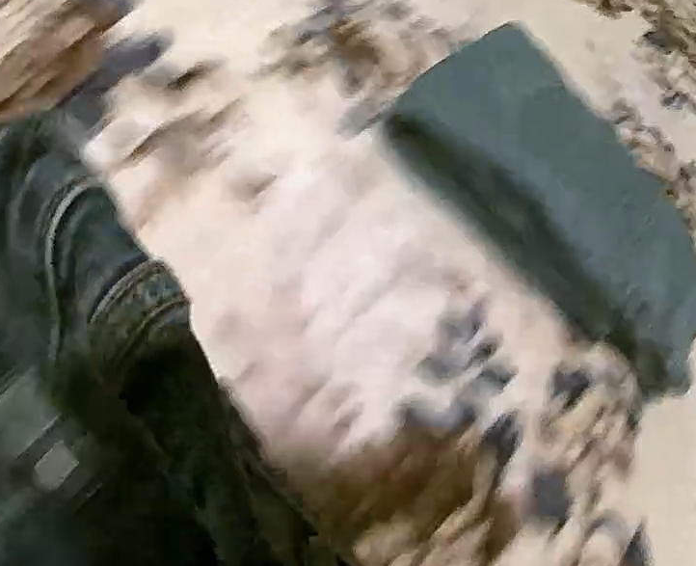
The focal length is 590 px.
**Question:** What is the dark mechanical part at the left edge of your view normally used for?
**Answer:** It is normally used for grasping and holding objects.

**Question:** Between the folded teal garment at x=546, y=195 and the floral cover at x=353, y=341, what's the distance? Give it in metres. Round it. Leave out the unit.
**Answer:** 0.20

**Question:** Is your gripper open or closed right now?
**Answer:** Can't tell from this view

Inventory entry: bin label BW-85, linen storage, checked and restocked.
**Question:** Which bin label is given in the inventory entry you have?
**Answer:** BW-85

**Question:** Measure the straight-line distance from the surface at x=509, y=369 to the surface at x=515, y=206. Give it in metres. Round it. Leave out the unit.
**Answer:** 0.13

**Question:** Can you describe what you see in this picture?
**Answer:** A blurry view shows a grey-teal item that looks like folded cloth on a pale surface with brown and dark blue patterning, with part of my dark gripper at the left.

